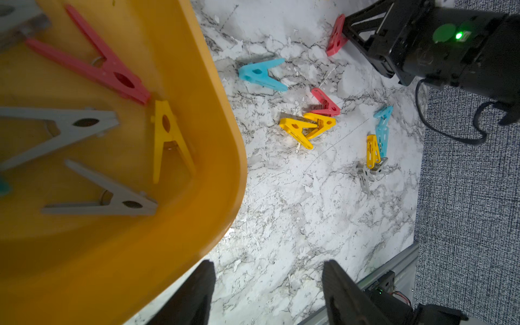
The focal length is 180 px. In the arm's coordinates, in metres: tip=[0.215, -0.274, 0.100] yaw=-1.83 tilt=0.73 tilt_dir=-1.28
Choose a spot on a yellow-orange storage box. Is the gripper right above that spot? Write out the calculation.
Yellow-orange storage box: pixel (225, 141)
Going straight down, the gripper lands at: (206, 216)
Offset right in the image ≈ -0.005 m, ignoring height (the point only appears right of the landing spot because of the viewpoint)
Offset up in the image ≈ 0.062 m
Image right, in the arm's axes = (cos(yaw), sin(yaw)) = (cos(-1.83), sin(-1.83)) = (-0.256, -0.967)
Image up, in the arm's axes = (-sin(yaw), cos(yaw)) = (0.967, -0.256)
Move = offset right × image right + offset up × image up = -0.005 × (-0.256, -0.967) + 0.062 × (0.967, -0.256) = (0.061, -0.011) m
Target = tip + move = (0.215, -0.274) + (0.061, -0.011) = (0.276, -0.285) m
Distance to move = √(0.061² + (-0.011)²) = 0.062 m
Lined up (within 0.02 m)? 0.062 ≥ 0.02, so no
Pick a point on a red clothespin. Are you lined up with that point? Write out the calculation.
Red clothespin: pixel (336, 36)
Going straight down, the gripper lands at: (206, 216)
Offset right in the image ≈ 0.171 m
Offset up in the image ≈ 0.188 m
Image right, in the arm's axes = (cos(yaw), sin(yaw)) = (cos(-1.83), sin(-1.83)) = (-0.256, -0.967)
Image up, in the arm's axes = (-sin(yaw), cos(yaw)) = (0.967, -0.256)
Move = offset right × image right + offset up × image up = 0.171 × (-0.256, -0.967) + 0.188 × (0.967, -0.256) = (0.138, -0.213) m
Target = tip + move = (0.215, -0.274) + (0.138, -0.213) = (0.353, -0.487) m
Distance to move = √(0.138² + (-0.213)²) = 0.254 m
Lined up (within 0.02 m)? 0.254 ≥ 0.02, so no
